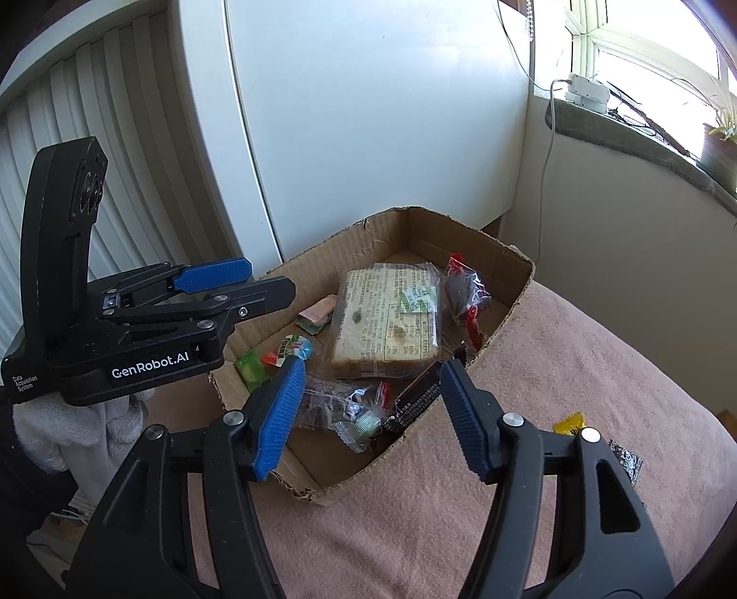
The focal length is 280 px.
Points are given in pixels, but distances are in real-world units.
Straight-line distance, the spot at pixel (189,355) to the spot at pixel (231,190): 0.177 metres.
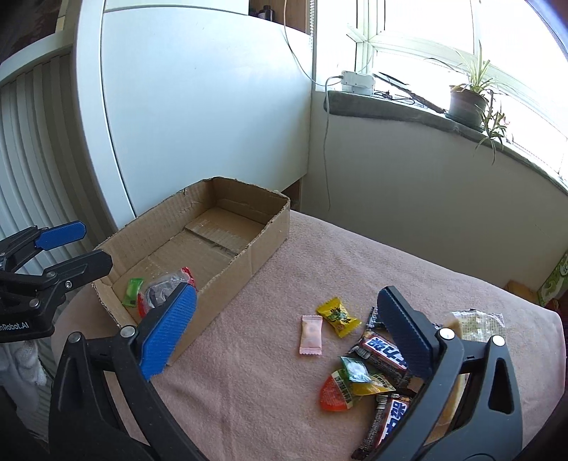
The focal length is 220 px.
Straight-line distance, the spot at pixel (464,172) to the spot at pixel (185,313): 0.720 metres.
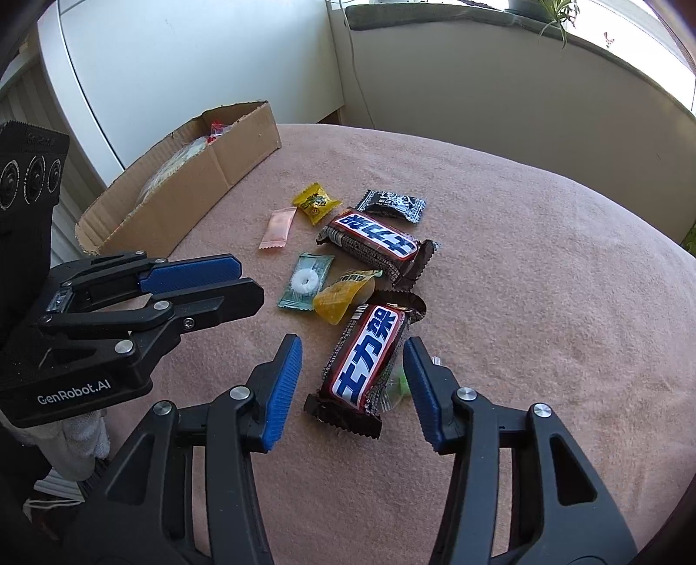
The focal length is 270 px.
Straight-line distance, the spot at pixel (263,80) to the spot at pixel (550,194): 0.555 metres.
